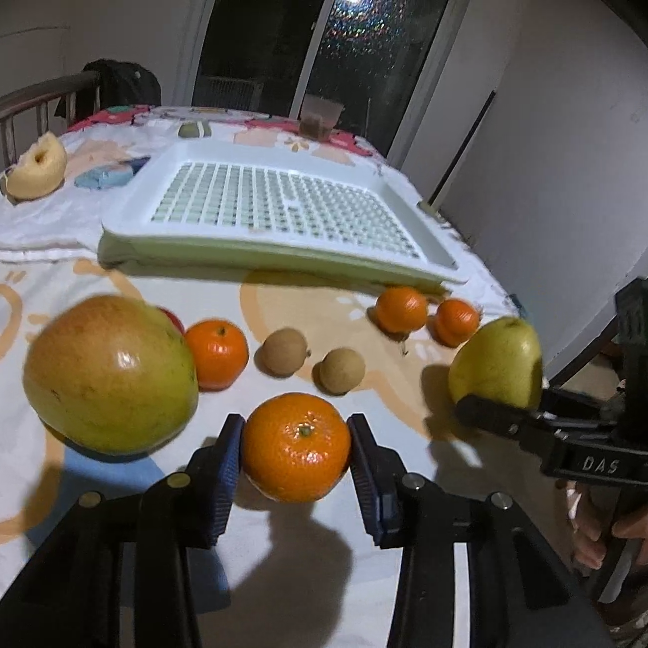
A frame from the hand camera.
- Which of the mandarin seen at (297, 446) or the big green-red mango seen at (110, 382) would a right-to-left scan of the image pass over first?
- The mandarin.
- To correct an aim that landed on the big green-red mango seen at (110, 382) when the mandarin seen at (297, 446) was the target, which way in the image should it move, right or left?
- Right.
